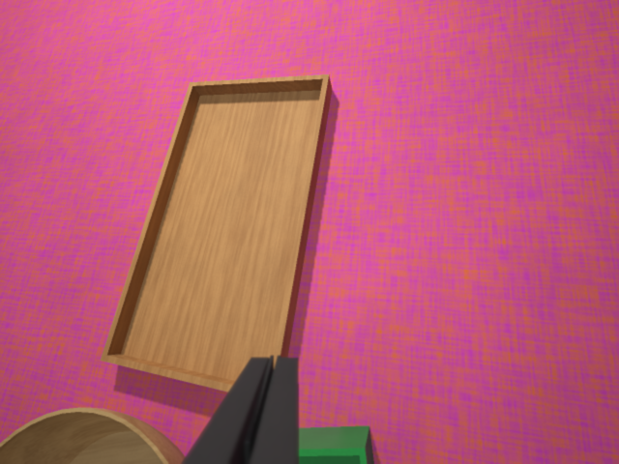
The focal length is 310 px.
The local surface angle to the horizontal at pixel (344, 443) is 90 degrees.
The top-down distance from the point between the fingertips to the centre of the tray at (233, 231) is 0.107 m.
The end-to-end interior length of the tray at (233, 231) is 0.185 m.
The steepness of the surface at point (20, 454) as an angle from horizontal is 67 degrees.
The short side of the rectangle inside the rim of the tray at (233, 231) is 0.098 m.
